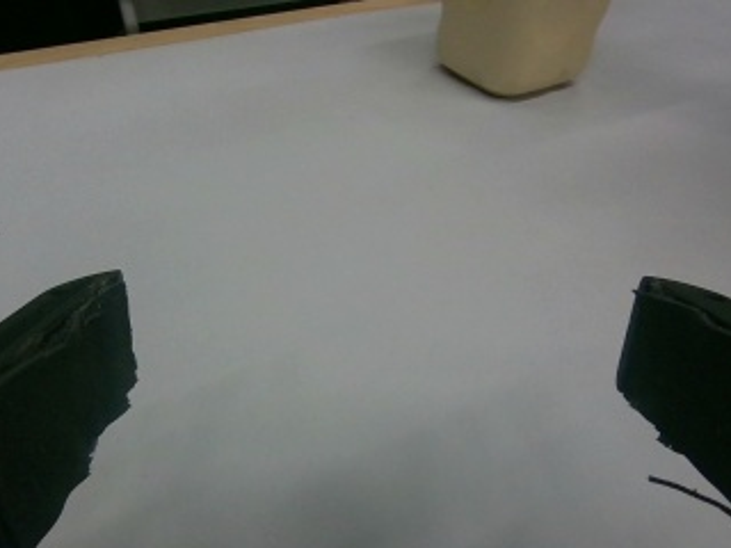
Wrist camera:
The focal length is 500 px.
**Question:** If I'm looking through this camera, how far away is the surface at (238, 272) in cm? Answer in JSON.
**Answer:** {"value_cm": 20.2}

**Question:** How far from the surface at (362, 65) is the surface at (592, 144) in cm? Answer in JSON.
**Answer:** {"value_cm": 16.8}

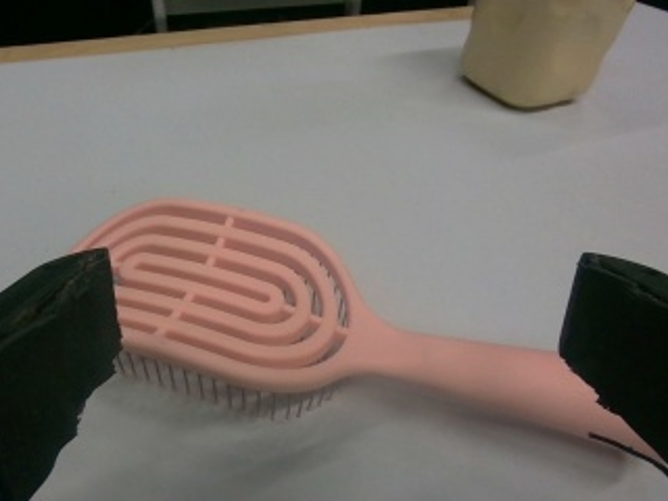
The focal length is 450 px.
**Question:** If I'm looking through this camera, how far away is the surface at (209, 335) in cm? Answer in JSON.
**Answer:** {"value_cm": 14.4}

**Question:** How far from the surface at (90, 431) is the surface at (209, 335) in cm? Answer in JSON.
**Answer:** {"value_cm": 5.5}

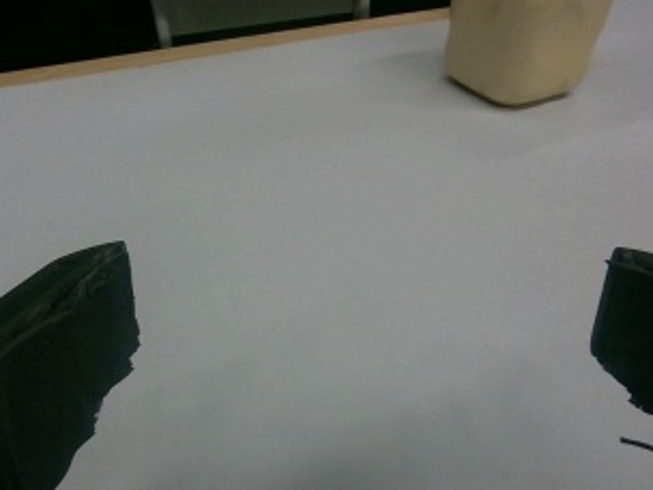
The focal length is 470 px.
**Question:** If I'm looking through this camera, how far away is the surface at (458, 71) in cm? Answer in JSON.
**Answer:** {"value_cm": 34.7}

**Question:** How far from the surface at (56, 291) is the surface at (327, 476) in cm? Answer in JSON.
**Answer:** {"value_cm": 10.5}

